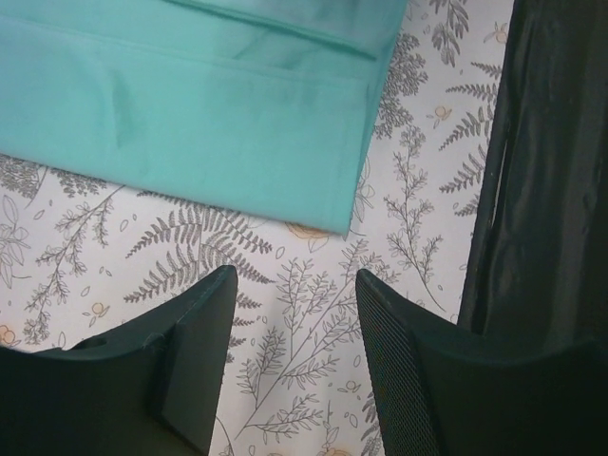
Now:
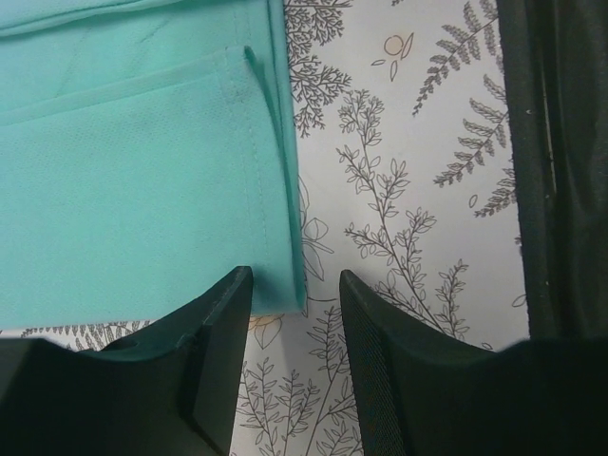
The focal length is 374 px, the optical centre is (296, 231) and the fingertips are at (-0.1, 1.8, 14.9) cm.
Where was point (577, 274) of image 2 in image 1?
[494, 262]
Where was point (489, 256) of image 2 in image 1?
[455, 237]
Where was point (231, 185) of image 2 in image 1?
[327, 151]
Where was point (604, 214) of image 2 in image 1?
[514, 235]
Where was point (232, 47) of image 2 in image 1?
[358, 80]
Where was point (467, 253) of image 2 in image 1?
[445, 232]
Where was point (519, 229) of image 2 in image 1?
[473, 228]
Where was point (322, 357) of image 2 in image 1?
[345, 268]
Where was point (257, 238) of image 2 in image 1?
[332, 185]
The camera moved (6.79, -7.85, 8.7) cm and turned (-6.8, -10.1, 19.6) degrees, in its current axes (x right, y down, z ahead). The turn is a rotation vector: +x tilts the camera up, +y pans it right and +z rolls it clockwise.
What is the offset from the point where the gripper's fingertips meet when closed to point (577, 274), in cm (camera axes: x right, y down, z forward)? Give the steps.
Match in image 1: (494, 262)
Lens distortion: small
With the camera's turn undone = (494, 262) rotated by (6.8, 10.1, -19.6) degrees = (580, 130)
Shift in y = 130 − 274 = -144 px
Pixels from centre = 130 − 231 = -101 px
Depth = (focal length × move down − pixels from centre × move ahead) / shift = (374 × (-7.85) − (-101) × 8.7) / (-144) = (-2935.9 − (-878.7)) / (-144) = -2057.2 / (-144) = 14.3 cm
Right of the camera ≈ 10.9 cm
Down from the camera ≈ 1.7 cm
Offset = (right, down, depth) − fingertips = (10.9, 1.7, 14.3) − (-0.1, 1.8, 14.9) = (11.0, -0.1, -0.6) cm
Between the fingers? no
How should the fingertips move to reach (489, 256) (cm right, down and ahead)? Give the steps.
Match in image 1: (455, 237)
Lens distortion: small
With the camera's turn undone = (455, 237) rotated by (6.8, 10.1, -19.6) degrees = (526, 120)
Shift in y = 120 − 256 = -136 px
Pixels from centre = 120 − 231 = -111 px
Depth = (focal length × move down − pixels from centre × move ahead) / shift = (374 × (-7.85) − (-111) × 8.7) / (-136) = (-2935.9 − (-965.7)) / (-136) = -1970.2 / (-136) = 14.5 cm
Right of the camera = (x − centre x) × depth / focal length = (489 − 296) × 14.5 / 374 = 7.5 cm
Down from the camera = (y − centre y) × depth / focal length = (256 − 231) × 14.5 / 374 = 1.0 cm
Offset = (right, down, depth) − fingertips = (7.5, 1.0, 14.5) − (-0.1, 1.8, 14.9) = (7.6, -0.8, -0.4) cm
Between the fingers? no
